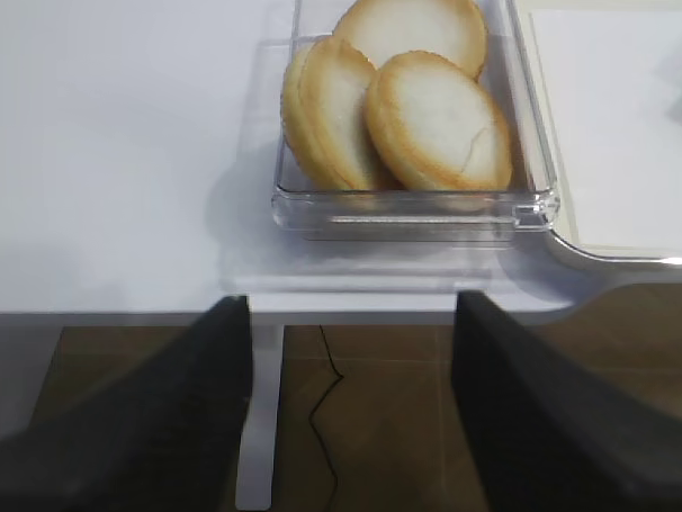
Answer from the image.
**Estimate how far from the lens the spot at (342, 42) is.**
Maybe 12.0 inches.

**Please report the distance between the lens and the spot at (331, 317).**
Somewhere near 11.4 inches.

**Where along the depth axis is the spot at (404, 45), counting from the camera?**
Depth: 13.6 inches.

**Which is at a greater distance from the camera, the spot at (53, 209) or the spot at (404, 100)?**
I'd go with the spot at (53, 209).

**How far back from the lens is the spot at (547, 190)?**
The camera is 10.4 inches from the spot at (547, 190).

